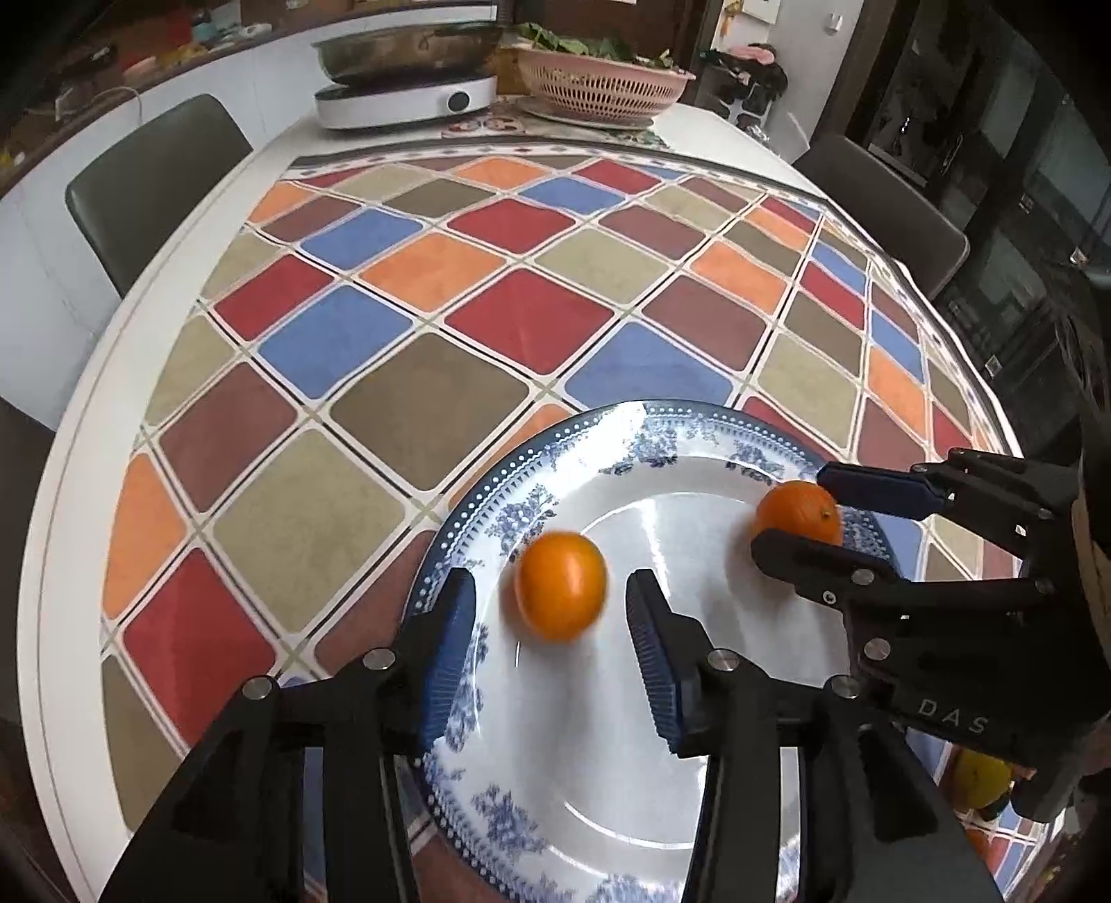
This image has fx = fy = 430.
Q1. Given the location of the plate at <485, 501>, what camera-frame translation (left/right, up/down, forward/back) would bring the small orange at <561, 585> to it?
A: left: 0.026 metres; up: 0.023 metres; forward: 0.026 metres
B: left: 0.026 metres; down: 0.023 metres; forward: 0.026 metres
C: right: 0.026 metres; up: 0.023 metres; forward: 0.026 metres
D: right: 0.026 metres; down: 0.023 metres; forward: 0.026 metres
A1. A

Q2. So the gripper opens to 0.06 metres. Is the small orange at <561, 585> too wide for it?
A: No
B: Yes
A2. A

